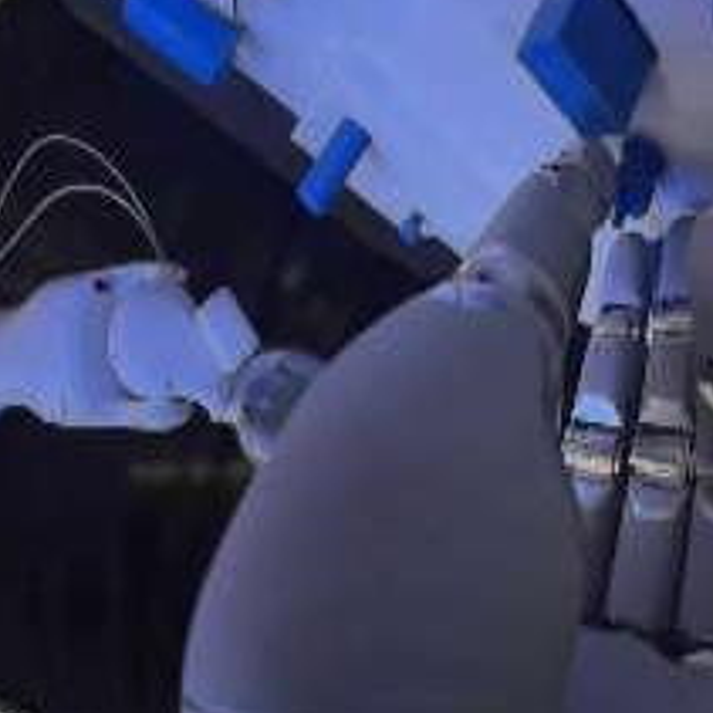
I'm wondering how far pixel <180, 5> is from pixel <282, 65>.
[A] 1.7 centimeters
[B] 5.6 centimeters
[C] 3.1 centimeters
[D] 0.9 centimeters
[B] 5.6 centimeters
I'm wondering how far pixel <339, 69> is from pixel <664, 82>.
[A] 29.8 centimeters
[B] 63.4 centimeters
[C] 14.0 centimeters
[C] 14.0 centimeters
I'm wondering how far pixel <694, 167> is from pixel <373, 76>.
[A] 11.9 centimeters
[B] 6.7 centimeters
[A] 11.9 centimeters
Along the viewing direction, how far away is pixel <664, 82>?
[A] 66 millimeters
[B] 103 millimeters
[A] 66 millimeters
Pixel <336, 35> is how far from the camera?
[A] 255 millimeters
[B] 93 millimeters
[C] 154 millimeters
[C] 154 millimeters
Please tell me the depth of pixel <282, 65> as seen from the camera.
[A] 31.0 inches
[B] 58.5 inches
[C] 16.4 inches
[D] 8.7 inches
[D] 8.7 inches
